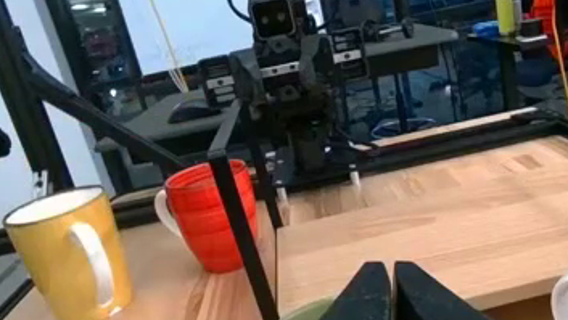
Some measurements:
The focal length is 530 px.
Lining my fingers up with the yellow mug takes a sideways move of 260 mm left.
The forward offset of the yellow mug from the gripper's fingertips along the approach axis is 328 mm.
